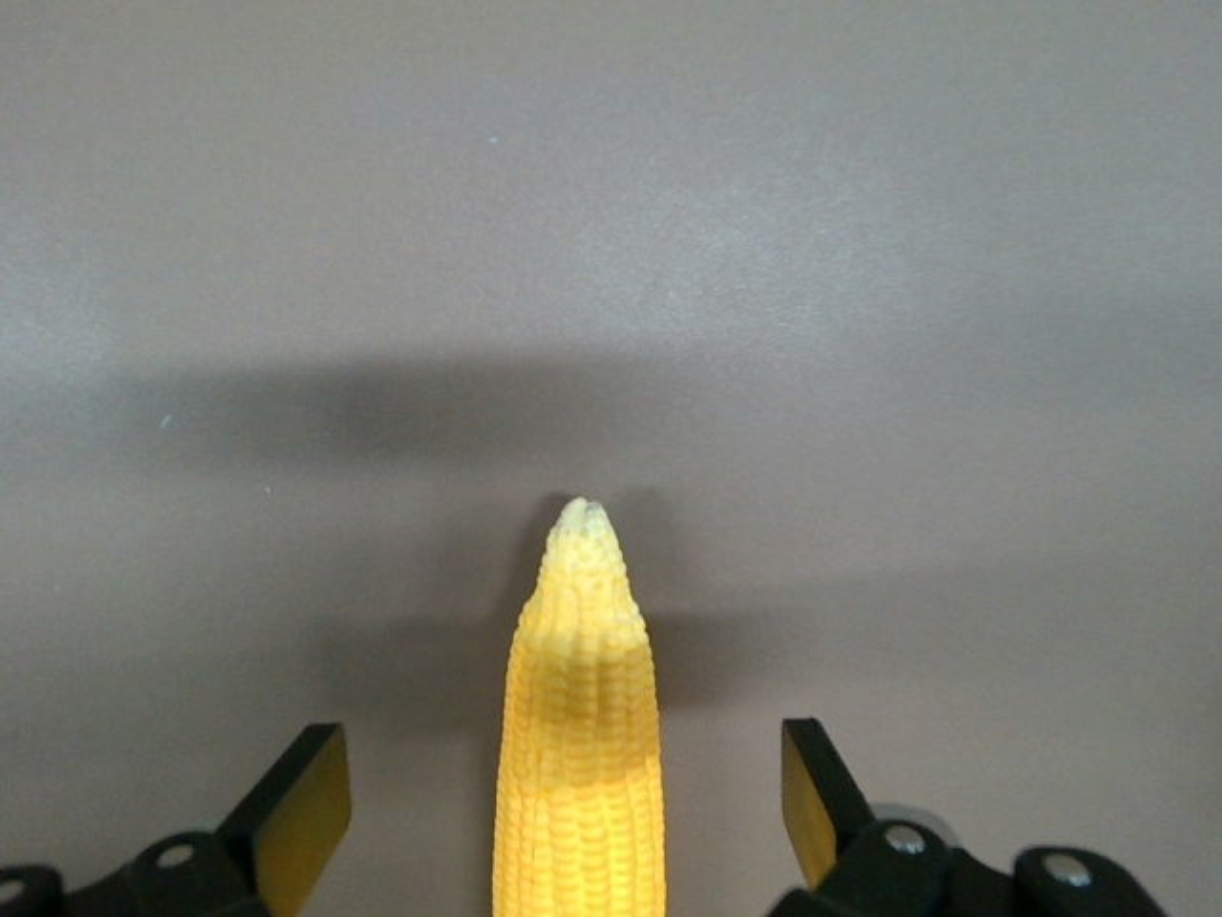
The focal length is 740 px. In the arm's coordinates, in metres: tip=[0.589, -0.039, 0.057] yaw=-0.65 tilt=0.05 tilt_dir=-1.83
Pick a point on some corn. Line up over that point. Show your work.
Corn: at (579, 778)
Spot straight below the gripper: (568, 703)
Offset right in the picture ≈ 0.002 m
Offset up in the picture ≈ -0.020 m
Picture right, in the arm's axes = (cos(yaw), sin(yaw)) = (cos(-0.65), sin(-0.65)) = (0.796, -0.605)
Picture up, in the arm's axes = (-sin(yaw), cos(yaw)) = (0.605, 0.796)
Move = offset right × picture right + offset up × picture up = 0.002 × (0.796, -0.605) + (-0.020) × (0.605, 0.796) = (-0.011, -0.017) m
Target = tip + move = (0.589, -0.039) + (-0.011, -0.017) = (0.578, -0.056) m
Length of the move = √((-0.011)² + (-0.017)²) = 0.02025 m
Lined up before the move (within 0.02 m)? 0.02025 ≥ 0.02, so no
